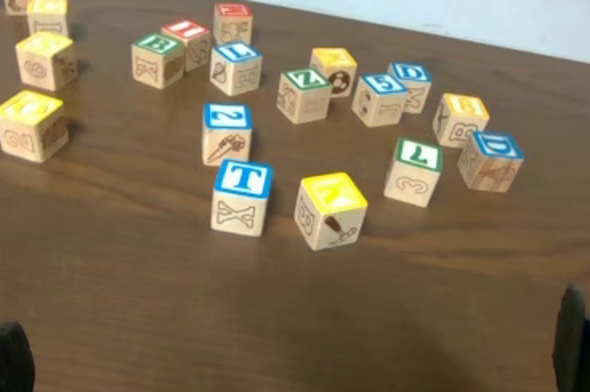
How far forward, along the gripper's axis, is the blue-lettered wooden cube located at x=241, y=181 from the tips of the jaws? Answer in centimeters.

Approximately 18.8 centimeters.

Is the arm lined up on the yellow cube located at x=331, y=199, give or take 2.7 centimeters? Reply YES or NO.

NO.

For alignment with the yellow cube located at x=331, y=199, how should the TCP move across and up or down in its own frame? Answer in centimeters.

2.2 centimeters to the right; 5.8 centimeters down.

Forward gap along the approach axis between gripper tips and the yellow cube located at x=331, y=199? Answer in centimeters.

Approximately 18.4 centimeters.

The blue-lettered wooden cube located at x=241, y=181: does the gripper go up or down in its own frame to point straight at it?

Down.

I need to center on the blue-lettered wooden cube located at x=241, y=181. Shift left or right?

Left.

